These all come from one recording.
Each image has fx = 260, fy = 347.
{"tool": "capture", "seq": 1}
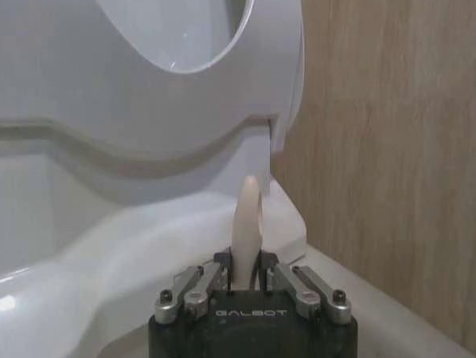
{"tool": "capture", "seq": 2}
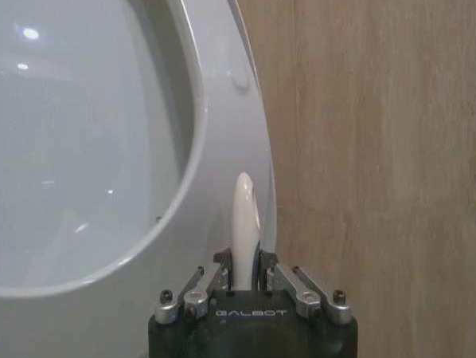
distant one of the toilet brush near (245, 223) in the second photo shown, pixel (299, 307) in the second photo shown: toilet brush near (245, 223) in the second photo shown
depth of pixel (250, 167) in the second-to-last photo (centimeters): 36
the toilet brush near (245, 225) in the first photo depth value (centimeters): 19
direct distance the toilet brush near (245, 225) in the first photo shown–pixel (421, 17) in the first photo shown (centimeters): 49
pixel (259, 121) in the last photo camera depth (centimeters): 26
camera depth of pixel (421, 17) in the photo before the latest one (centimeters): 47
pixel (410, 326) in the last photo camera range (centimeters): 40
